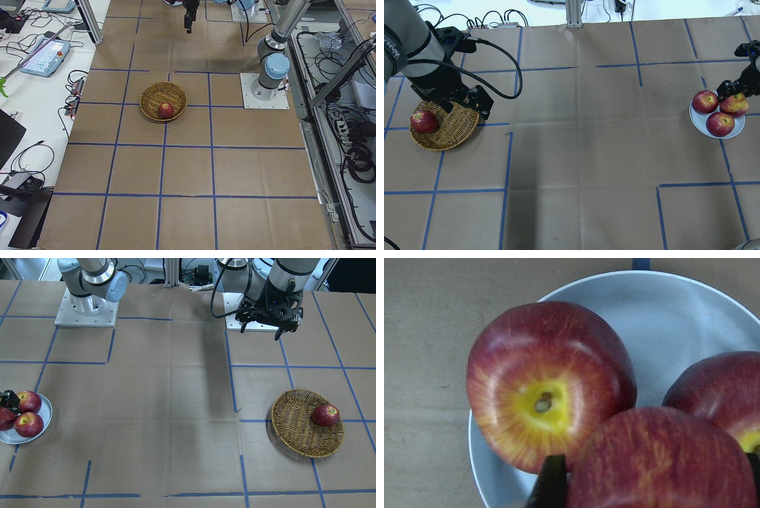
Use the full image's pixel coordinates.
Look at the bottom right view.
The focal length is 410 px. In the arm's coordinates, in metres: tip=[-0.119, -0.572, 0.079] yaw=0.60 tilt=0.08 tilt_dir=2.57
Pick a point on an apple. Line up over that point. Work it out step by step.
Apple: at (658, 459)
Spot straight below the gripper: (646, 422)
Error right in the image ≈ 0.001 m
Error up in the image ≈ 0.020 m (measured parallel to the ground, though from here the point appears below the landing spot)
Image right, in the arm's axes = (cos(yaw), sin(yaw)) = (cos(0.60), sin(0.60)) = (0.825, 0.565)
Image up, in the arm's axes = (-sin(yaw), cos(yaw)) = (-0.565, 0.825)
Move = error right × image right + error up × image up = 0.001 × (0.825, 0.565) + 0.020 × (-0.565, 0.825) = (-0.010, 0.017) m
Goal = tip + move = (-0.119, -0.572) + (-0.010, 0.017) = (-0.129, -0.555) m
Length of the move = √((-0.010)² + 0.017²) = 0.01972 m
Lined up before the move (within 0.02 m)? 0.01972 < 0.02, so yes
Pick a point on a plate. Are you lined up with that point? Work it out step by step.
Plate: at (680, 322)
Spot straight below the gripper: (646, 422)
Error right in the image ≈ 0.020 m
Error up in the image ≈ 0.058 m
Image right, in the arm's axes = (cos(yaw), sin(yaw)) = (cos(0.60), sin(0.60)) = (0.825, 0.565)
Image up, in the arm's axes = (-sin(yaw), cos(yaw)) = (-0.565, 0.825)
Move = error right × image right + error up × image up = 0.020 × (0.825, 0.565) + 0.058 × (-0.565, 0.825) = (-0.016, 0.059) m
Goal = tip + move = (-0.119, -0.572) + (-0.016, 0.059) = (-0.135, -0.513) m
Length of the move = √((-0.016)² + 0.059²) = 0.061 m
Lined up (within 0.02 m)? 0.061 ≥ 0.02, so no
